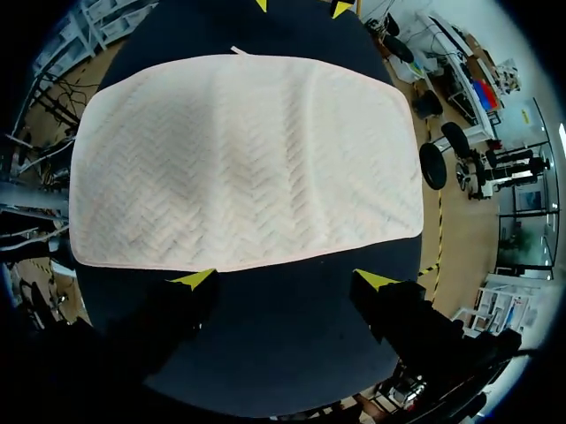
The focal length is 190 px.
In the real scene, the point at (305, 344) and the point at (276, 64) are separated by 47 cm, point to point.
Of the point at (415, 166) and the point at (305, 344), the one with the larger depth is the point at (415, 166).
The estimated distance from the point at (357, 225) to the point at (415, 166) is 19 cm.
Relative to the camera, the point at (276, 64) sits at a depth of 25 cm.
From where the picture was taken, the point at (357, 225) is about 27 cm away.
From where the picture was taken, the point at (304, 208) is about 25 cm away.
